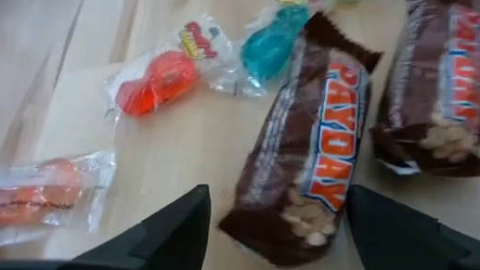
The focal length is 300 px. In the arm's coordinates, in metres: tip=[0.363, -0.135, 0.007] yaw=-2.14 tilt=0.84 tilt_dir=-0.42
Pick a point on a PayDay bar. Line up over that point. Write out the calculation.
PayDay bar: pixel (310, 156)
Going straight down, the gripper lands at: (280, 197)
Offset right in the image ≈ 0.012 m
Offset up in the image ≈ 0.011 m
Image right, in the arm's axes = (cos(yaw), sin(yaw)) = (cos(-2.14), sin(-2.14)) = (-0.539, -0.842)
Image up, in the arm's axes = (-sin(yaw), cos(yaw)) = (0.842, -0.539)
Move = offset right × image right + offset up × image up = 0.012 × (-0.539, -0.842) + 0.011 × (0.842, -0.539) = (0.003, -0.016) m
New position = tip + move = (0.363, -0.135) + (0.003, -0.016) = (0.366, -0.151) m
Length of the move = √(0.003² + (-0.016)²) = 0.016 m
Lined up before moving (within 0.02 m)? 0.016 < 0.02, so yes
